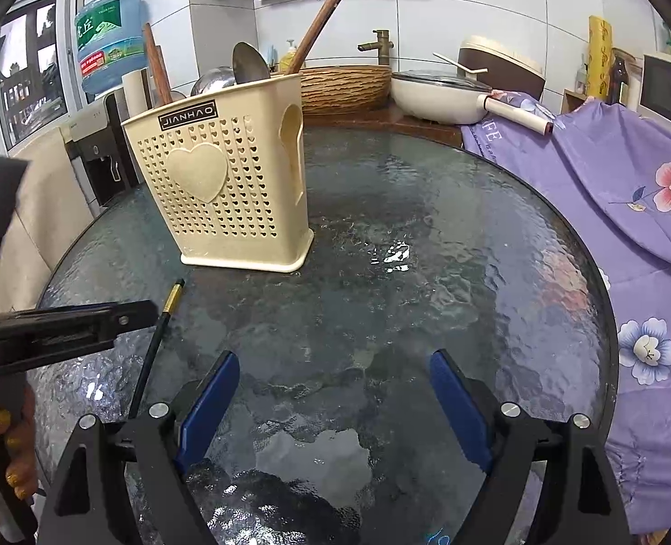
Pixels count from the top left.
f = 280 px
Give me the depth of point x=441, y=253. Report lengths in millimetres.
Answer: 251 millimetres
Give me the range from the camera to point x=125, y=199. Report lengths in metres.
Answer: 0.424 metres
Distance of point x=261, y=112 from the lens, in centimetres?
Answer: 14.4 centimetres
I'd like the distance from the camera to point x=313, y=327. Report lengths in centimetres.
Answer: 19.9 centimetres
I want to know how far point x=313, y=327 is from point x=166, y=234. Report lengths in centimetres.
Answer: 24.5 centimetres
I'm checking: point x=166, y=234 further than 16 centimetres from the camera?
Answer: Yes
